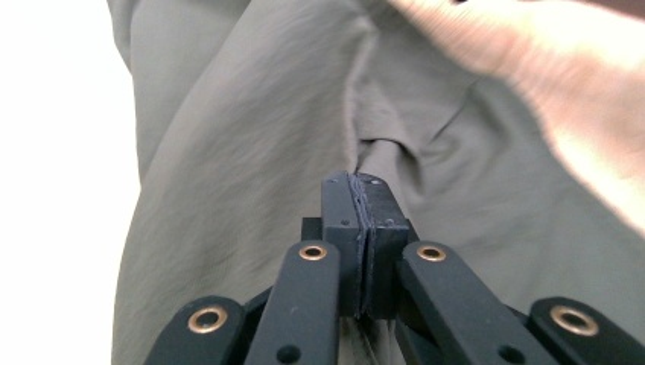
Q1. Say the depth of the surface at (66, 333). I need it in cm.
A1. 15.6 cm

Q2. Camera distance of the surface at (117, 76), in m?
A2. 0.236 m

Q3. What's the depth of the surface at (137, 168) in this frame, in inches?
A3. 7.9 in

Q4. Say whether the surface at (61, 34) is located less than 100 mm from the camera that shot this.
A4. nope

